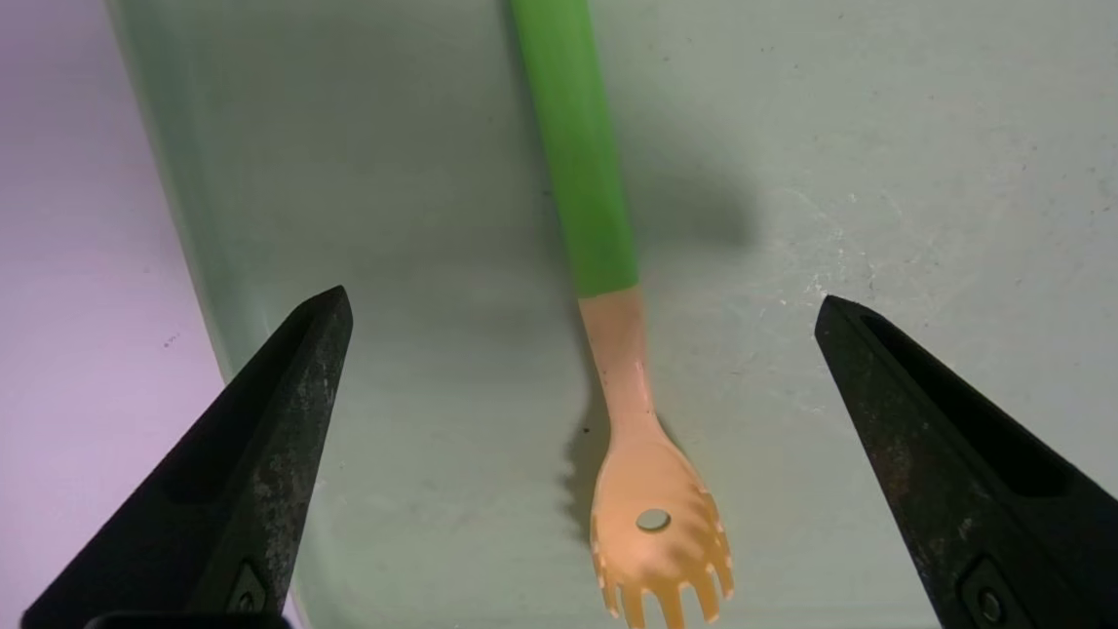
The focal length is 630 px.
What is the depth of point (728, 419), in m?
0.167
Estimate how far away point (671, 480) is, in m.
0.163
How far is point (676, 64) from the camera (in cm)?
13.3
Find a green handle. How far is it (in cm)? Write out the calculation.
Position in the image: (609, 241)
Opposite edges: (542, 138), (609, 123)
Size in pixels = √((609 - 542)² + (138 - 123)²) = 69 px
True size ≈ 1.4 cm
Depth = focal length · true size / size in pixels = 630 · 1.4 / 69 = 12.8 cm
